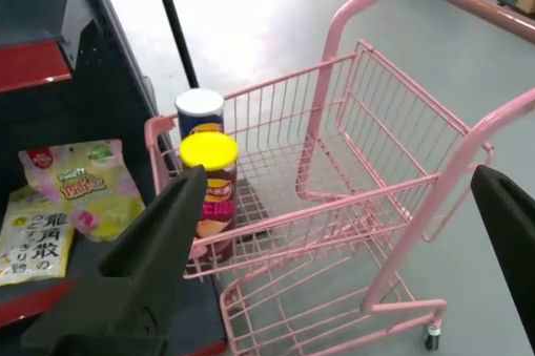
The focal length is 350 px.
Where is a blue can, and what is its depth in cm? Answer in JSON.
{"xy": [199, 103], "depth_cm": 49.9}
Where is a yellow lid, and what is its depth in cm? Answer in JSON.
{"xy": [208, 148], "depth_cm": 41.6}
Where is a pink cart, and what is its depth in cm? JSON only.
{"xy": [302, 281], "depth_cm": 110.3}
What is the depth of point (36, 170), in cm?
60.7
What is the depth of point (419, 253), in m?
1.26
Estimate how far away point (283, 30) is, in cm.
243.2
